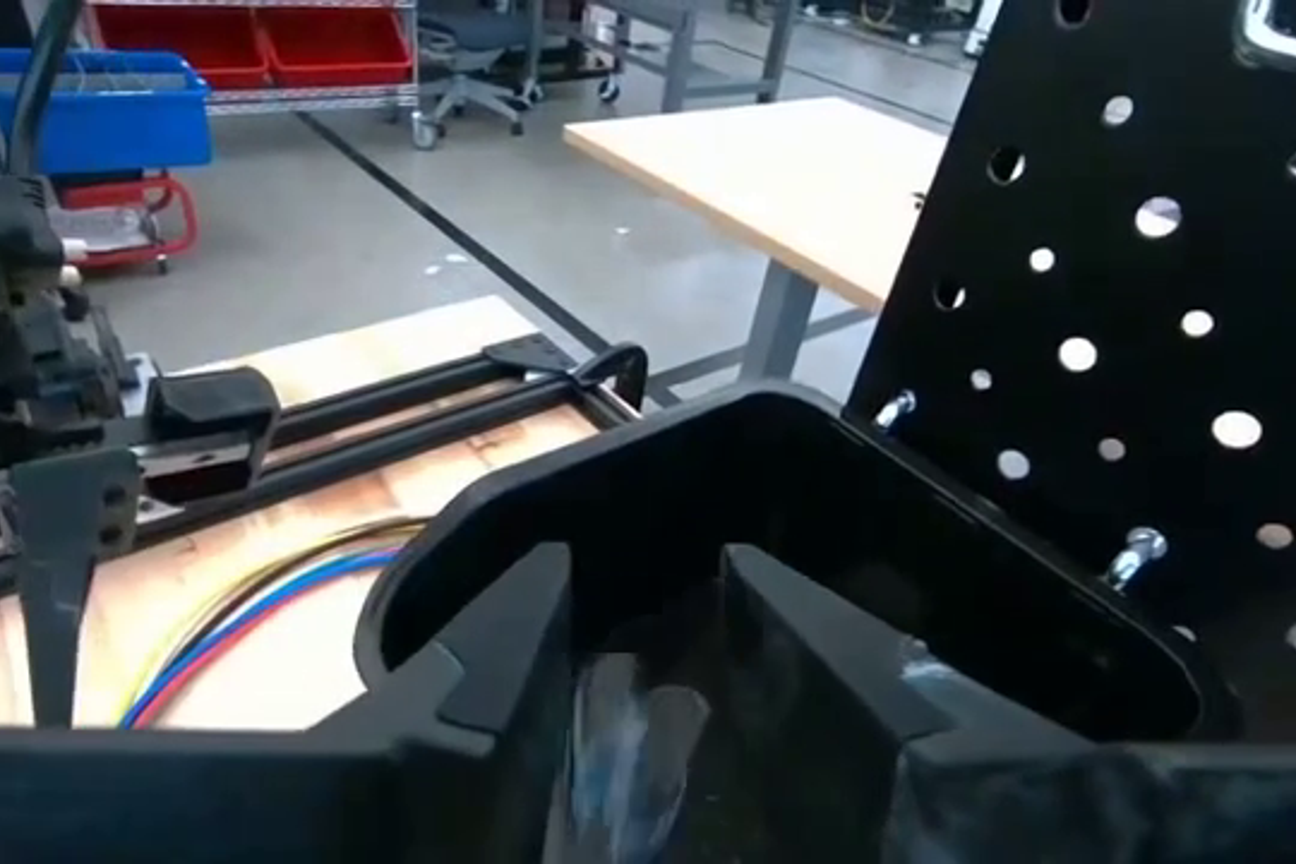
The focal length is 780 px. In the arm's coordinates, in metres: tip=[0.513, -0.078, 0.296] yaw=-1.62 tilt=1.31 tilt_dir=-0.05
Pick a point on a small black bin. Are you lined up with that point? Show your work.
Small black bin: pixel (745, 469)
Where the gripper would land if lowered vertically: below the picture
Error right in the picture ≈ 0.027 m
Error up in the picture ≈ 0.055 m
Picture right, in the arm's axes = (cos(yaw), sin(yaw)) = (cos(-1.62), sin(-1.62)) = (-0.049, -0.999)
Picture up, in the arm's axes = (-sin(yaw), cos(yaw)) = (0.999, -0.049)
Move = error right * picture right + error up * picture up = 0.027 * (-0.049, -0.999) + 0.055 * (0.999, -0.049) = (0.054, -0.030) m
Target = tip + move = (0.513, -0.078) + (0.054, -0.030) = (0.567, -0.108) m
Length of the move = sqrt(0.054^2 + (-0.030)^2) = 0.062 m
Lined up (within 0.02 m)? 0.062 >= 0.02, so no
